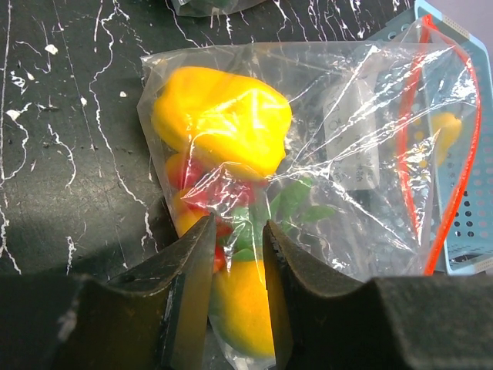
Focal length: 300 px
The yellow pepper at x=232, y=117 is located 6.4 cm from the end effector's fingertips.
